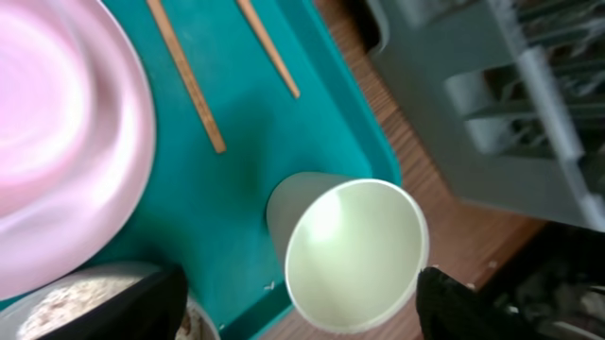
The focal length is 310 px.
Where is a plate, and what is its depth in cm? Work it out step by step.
Pixel: (55, 232)
Edge pixels: (53, 280), (119, 26)
Size in the image = √((119 − 53)² + (280 − 26)²) = 262 px
Physical size ≈ 14.0 cm
Depth = focal length × physical size / size in the image = 310 × 14.0 / 262 = 16.6 cm
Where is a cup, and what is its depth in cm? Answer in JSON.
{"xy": [345, 273], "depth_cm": 19.0}
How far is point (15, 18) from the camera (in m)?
0.154
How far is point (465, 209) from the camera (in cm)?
27.6
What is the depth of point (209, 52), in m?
0.189
